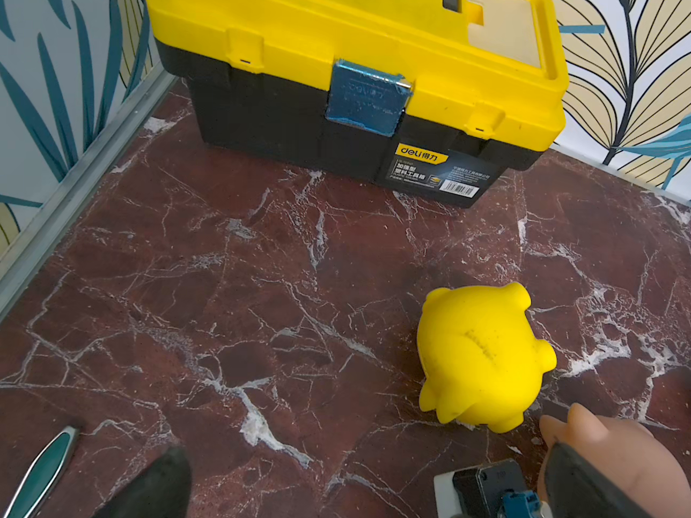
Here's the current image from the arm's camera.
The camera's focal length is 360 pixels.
Is the yellow piggy bank left or right of the robot hand?
right
How would the gripper need to translate, in its own coordinates, for its tips to touch the yellow-and-black toolbox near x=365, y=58? I need it in inches. Round it.
left: 0 inches / up: 4 inches / forward: 10 inches
How far forward, along the gripper's axis, is the yellow piggy bank from the tips of the jaws? I need it in inches. Round it.
6 inches
